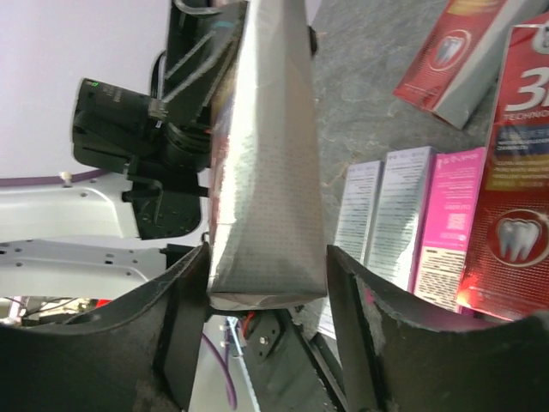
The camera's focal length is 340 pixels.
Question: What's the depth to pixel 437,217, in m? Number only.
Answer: 0.249

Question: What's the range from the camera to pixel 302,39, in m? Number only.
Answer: 0.141

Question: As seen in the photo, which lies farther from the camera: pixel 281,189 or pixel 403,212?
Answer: pixel 403,212

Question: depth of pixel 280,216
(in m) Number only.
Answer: 0.110

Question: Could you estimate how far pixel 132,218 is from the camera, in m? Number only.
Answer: 0.321

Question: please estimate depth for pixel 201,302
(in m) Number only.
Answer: 0.126

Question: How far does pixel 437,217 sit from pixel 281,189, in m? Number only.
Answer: 0.182

